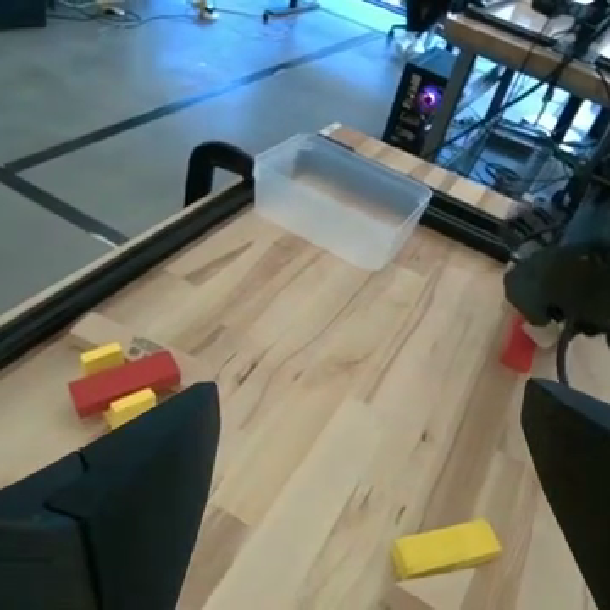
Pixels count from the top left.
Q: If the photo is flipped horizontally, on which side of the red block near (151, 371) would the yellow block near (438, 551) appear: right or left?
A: Left
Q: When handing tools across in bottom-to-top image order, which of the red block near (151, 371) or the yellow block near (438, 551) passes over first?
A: The yellow block
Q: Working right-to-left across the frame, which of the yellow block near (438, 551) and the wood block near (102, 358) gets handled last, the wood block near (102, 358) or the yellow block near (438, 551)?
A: The wood block
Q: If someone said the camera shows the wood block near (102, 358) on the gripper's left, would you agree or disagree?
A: Agree
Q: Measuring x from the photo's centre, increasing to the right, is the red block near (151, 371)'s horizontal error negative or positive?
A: Negative
